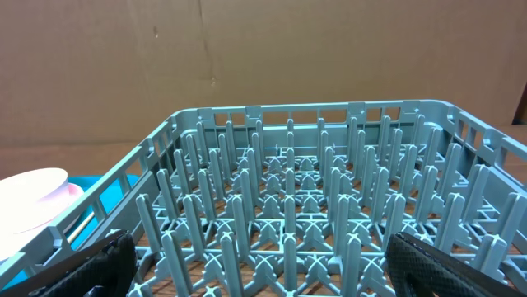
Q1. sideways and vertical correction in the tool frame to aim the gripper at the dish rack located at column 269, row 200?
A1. The gripper should go 1.0 centimeters to the right and 14.2 centimeters down.

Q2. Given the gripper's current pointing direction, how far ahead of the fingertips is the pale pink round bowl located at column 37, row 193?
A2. 25.5 centimeters.

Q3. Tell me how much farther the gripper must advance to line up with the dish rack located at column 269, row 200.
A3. Around 22.4 centimeters to go.

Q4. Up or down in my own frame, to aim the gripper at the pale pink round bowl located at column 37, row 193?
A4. The gripper should go down.

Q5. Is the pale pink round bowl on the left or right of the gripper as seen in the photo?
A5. Pretty sure it's left.

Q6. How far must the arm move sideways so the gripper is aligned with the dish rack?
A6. Looks like 1.0 centimeters to the right.

